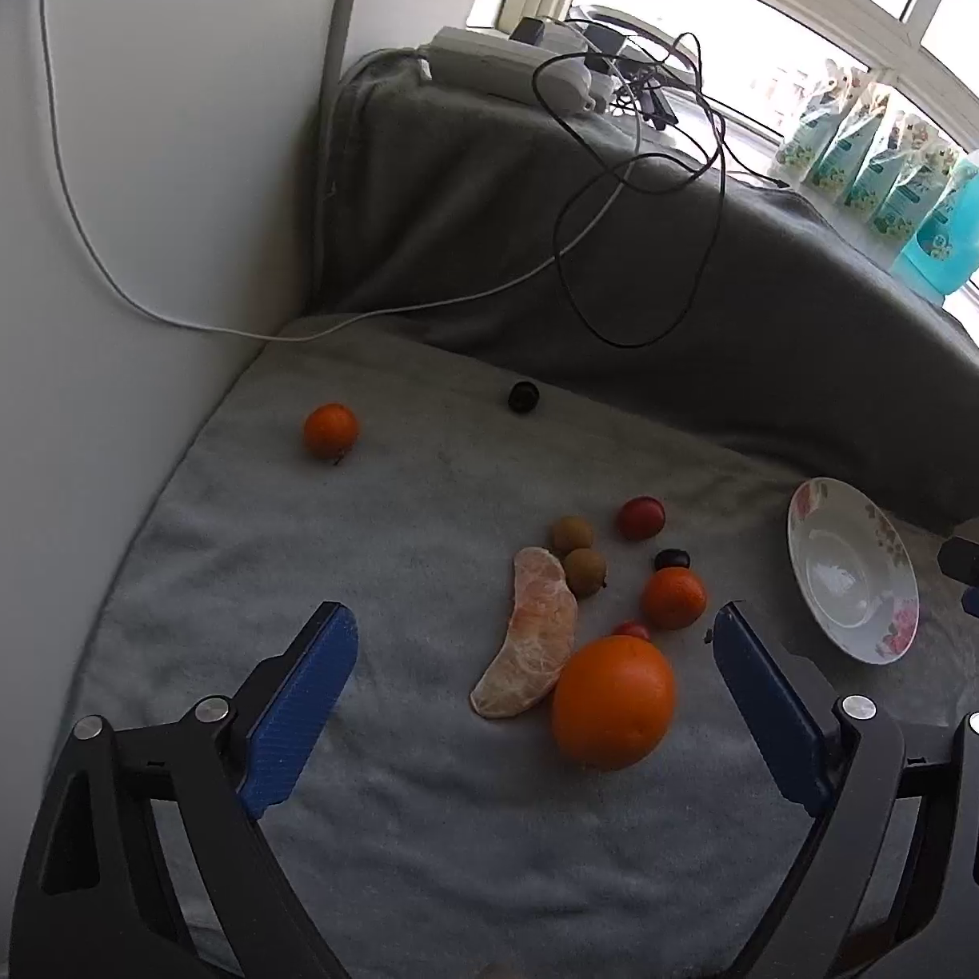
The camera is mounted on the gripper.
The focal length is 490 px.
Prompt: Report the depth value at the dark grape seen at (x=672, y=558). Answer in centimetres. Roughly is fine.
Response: 33 centimetres

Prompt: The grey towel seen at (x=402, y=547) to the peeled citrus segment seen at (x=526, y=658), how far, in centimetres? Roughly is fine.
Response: 10 centimetres

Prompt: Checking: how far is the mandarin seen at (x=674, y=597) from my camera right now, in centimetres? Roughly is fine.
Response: 29 centimetres

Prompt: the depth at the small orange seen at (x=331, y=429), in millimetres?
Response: 300 millimetres

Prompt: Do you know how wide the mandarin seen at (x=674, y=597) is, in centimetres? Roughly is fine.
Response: 4 centimetres

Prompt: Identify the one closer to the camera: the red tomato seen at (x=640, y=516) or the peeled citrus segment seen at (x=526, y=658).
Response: the peeled citrus segment

